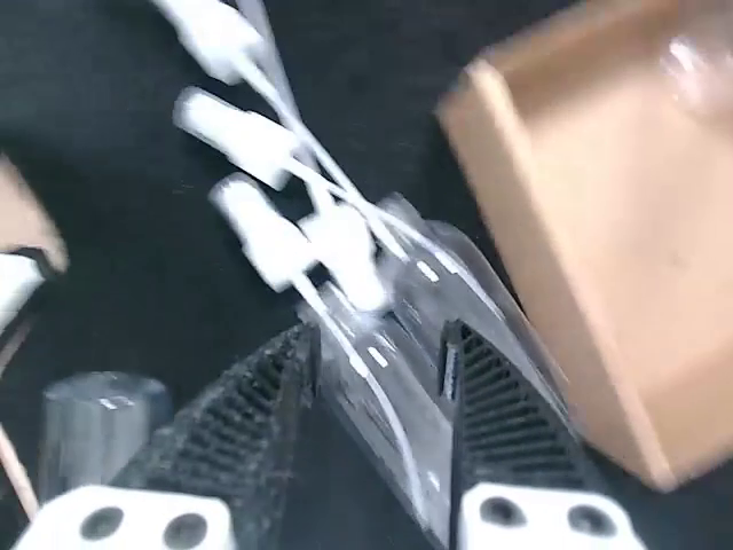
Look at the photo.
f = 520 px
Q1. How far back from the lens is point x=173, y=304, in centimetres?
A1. Around 20.7 centimetres.

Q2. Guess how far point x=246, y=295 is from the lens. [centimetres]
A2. Its depth is about 21.1 centimetres.

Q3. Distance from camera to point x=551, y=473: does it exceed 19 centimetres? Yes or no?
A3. no

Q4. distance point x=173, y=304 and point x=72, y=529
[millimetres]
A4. About 141 millimetres apart.

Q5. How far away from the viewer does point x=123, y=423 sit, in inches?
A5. Its depth is about 7.1 inches.

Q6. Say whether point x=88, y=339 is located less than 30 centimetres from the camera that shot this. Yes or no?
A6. yes

